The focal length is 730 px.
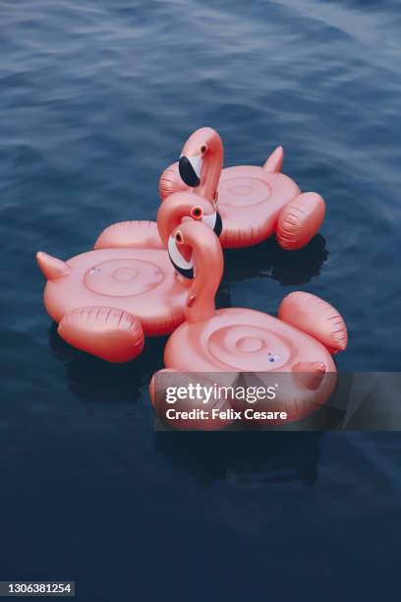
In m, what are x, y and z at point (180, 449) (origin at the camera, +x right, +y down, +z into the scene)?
(-0.23, 1.66, 8.23)

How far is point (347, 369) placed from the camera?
930cm

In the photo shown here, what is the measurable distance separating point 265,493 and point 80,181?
24.7 feet

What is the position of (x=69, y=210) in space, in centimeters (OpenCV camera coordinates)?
(-224, -155, 1253)

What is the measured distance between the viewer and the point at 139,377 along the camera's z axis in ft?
30.2

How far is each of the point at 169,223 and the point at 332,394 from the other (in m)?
2.93

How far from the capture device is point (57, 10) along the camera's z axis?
19703 mm

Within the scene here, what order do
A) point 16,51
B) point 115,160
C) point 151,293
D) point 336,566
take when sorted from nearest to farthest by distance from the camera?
point 336,566 < point 151,293 < point 115,160 < point 16,51

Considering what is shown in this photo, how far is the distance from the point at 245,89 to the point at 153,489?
10910mm

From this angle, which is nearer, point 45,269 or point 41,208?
point 45,269

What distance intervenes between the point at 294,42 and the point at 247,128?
444cm

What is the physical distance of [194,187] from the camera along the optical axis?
10.5m

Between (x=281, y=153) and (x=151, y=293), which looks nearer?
(x=151, y=293)

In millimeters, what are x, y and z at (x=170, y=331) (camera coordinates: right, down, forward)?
(-380, 392, 9297)

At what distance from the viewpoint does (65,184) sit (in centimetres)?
1323

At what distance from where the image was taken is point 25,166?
44.8ft

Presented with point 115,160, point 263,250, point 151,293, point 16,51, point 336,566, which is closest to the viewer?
point 336,566

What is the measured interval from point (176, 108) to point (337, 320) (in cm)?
842

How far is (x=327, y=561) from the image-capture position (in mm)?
7125

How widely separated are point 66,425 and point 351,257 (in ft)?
17.3

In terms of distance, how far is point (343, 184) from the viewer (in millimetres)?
13102

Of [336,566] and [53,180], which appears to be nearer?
[336,566]

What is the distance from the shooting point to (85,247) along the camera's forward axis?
11594 millimetres
